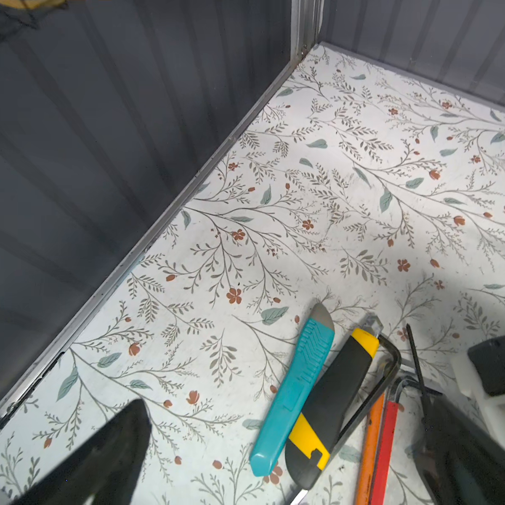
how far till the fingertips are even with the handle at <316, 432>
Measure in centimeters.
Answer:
10.0 cm
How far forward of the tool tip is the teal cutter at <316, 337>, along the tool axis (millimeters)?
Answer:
167 mm
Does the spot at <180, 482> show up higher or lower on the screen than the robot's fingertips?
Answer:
Lower
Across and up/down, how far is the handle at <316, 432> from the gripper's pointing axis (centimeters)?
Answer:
Right 2.8 cm and down 16.3 cm
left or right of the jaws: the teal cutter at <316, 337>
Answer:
Right
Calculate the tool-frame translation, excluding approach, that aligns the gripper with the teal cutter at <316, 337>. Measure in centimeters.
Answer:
Right 3.3 cm and down 12.0 cm
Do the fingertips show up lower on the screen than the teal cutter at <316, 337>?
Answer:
Yes
